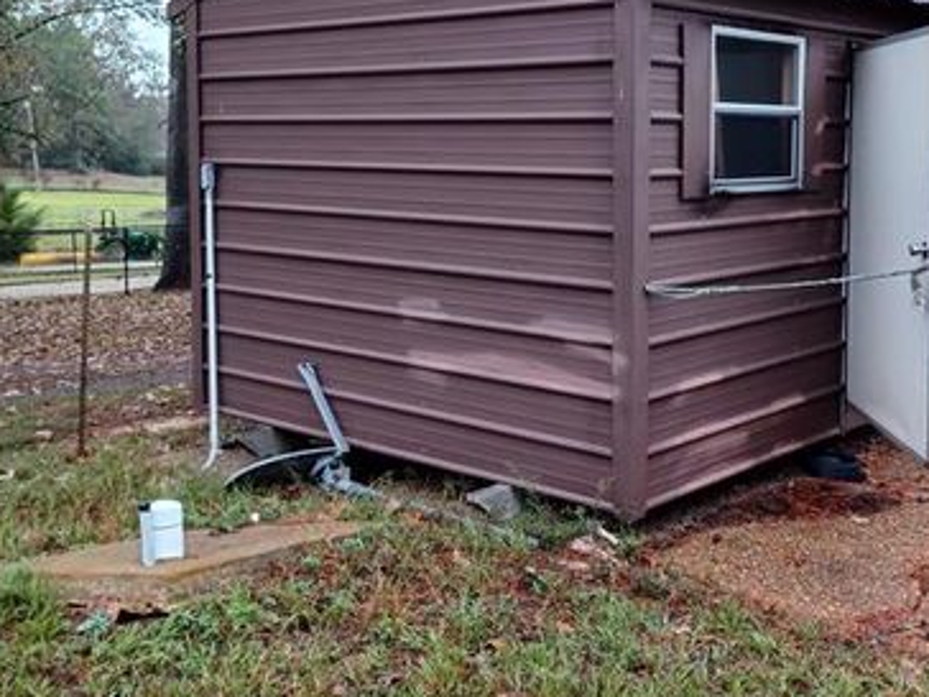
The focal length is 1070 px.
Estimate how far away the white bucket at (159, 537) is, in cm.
336.9
